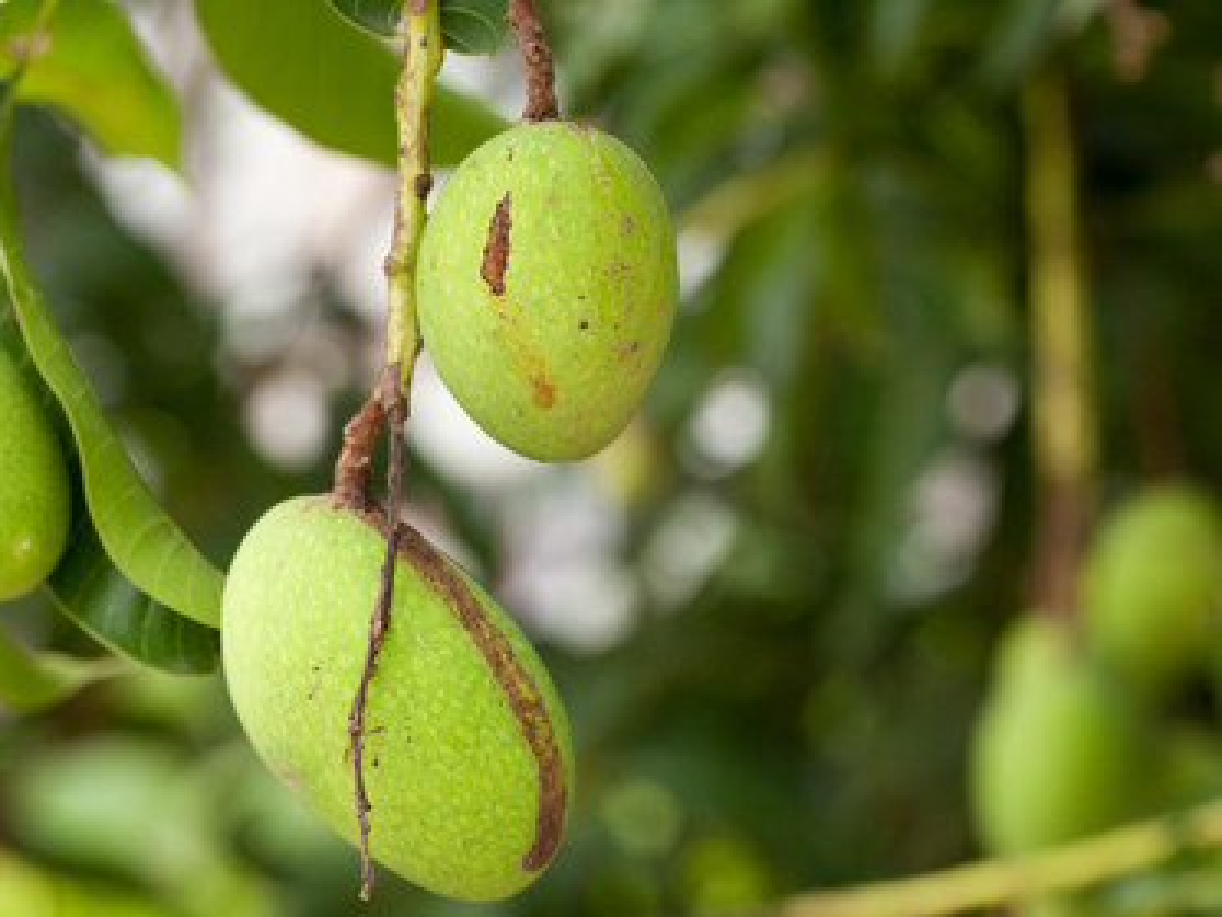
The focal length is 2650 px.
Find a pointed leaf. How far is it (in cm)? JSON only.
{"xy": [87, 422], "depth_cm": 55.3}
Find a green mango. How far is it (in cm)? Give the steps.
Position in the image: (418, 701)
Edges: (254, 527), (540, 869)
Size in pixels = √((540 − 254)² + (869 − 527)²) = 446 px
Physical size ≈ 8.6 cm
Distance from the camera = focal length × physical size / size in pixels = 2650 × 8.6 / 446 = 51.1 cm
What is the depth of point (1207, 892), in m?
0.83
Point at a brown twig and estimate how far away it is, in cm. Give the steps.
Position in the image: (1056, 346)
Edges: (1049, 64), (1062, 616)
Size in pixels = √((1062 − 1049)² + (616 − 64)²) = 552 px
Physical size ≈ 20.3 cm
Distance from the camera = focal length × physical size / size in pixels = 2650 × 20.3 / 552 = 97.5 cm
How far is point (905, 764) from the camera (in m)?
1.30
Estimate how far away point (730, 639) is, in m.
1.34
